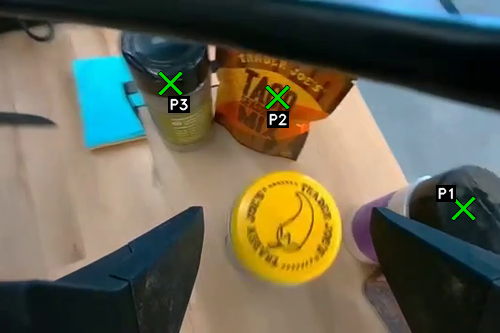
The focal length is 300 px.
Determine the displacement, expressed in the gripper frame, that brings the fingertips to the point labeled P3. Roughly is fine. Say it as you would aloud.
Six centimetres to the left; four centimetres up; six centimetres forward.
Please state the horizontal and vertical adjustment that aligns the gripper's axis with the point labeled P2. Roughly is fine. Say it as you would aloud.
Zero centimetres to the left; three centimetres up.
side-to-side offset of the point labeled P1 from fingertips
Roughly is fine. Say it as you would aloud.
Eight centimetres to the right.
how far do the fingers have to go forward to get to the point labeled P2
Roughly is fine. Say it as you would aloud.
Eight centimetres.
